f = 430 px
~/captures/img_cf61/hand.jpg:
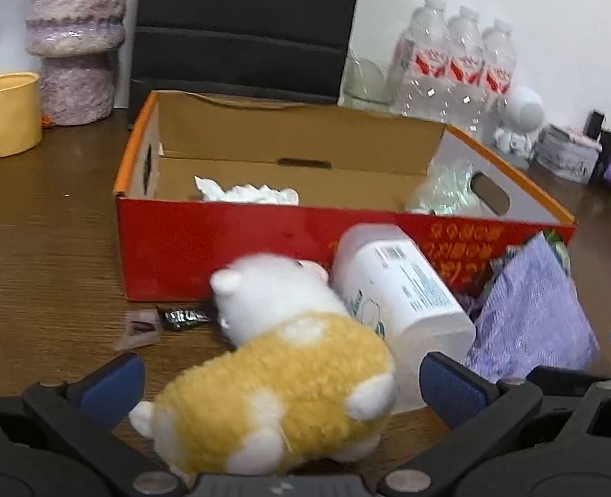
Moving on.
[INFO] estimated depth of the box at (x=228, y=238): 23.1 centimeters
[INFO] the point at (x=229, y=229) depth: 22.7 centimeters
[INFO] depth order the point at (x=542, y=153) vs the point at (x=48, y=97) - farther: the point at (x=542, y=153)
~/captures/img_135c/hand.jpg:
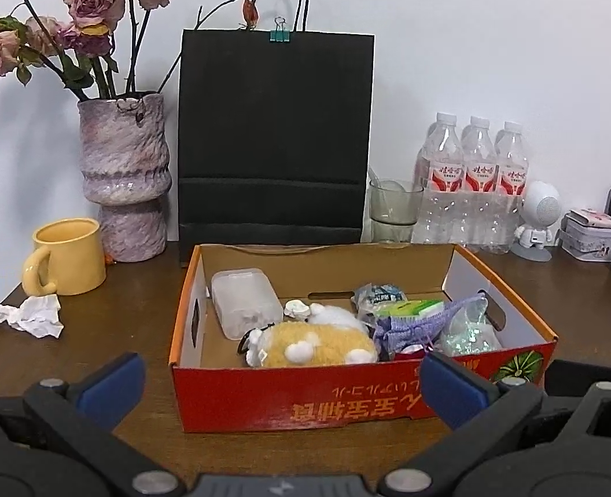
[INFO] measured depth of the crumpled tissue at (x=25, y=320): 41.9 centimeters
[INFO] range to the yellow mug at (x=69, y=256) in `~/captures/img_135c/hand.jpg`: 48.5 centimeters
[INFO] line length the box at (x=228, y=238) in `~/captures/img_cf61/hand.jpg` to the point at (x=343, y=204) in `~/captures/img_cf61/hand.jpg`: 19.5 centimeters
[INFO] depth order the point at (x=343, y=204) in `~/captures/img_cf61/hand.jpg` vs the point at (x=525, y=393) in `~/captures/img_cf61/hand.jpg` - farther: the point at (x=343, y=204) in `~/captures/img_cf61/hand.jpg`
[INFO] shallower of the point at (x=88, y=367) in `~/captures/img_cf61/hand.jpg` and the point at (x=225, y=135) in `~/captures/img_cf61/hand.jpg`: the point at (x=88, y=367) in `~/captures/img_cf61/hand.jpg`
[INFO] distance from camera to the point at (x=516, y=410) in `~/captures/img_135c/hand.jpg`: 8.0 centimeters
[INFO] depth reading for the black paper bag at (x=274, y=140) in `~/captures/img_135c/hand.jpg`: 55.7 centimeters
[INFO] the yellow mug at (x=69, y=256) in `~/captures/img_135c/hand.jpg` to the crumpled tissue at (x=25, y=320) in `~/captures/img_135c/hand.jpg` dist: 10.2 centimeters
